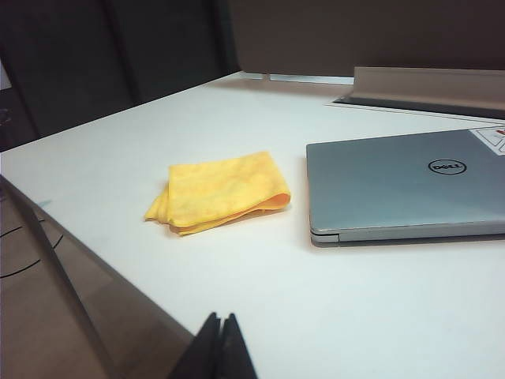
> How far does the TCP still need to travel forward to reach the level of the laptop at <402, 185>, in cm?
28.1 cm
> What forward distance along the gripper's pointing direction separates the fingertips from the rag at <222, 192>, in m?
0.322 m
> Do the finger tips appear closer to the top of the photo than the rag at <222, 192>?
No
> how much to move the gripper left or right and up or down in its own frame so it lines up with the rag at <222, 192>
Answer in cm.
Left by 4.2 cm, down by 16.0 cm
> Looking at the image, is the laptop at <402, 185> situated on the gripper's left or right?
Right
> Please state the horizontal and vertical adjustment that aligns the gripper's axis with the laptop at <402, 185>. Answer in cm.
Right by 16.4 cm, down by 12.3 cm
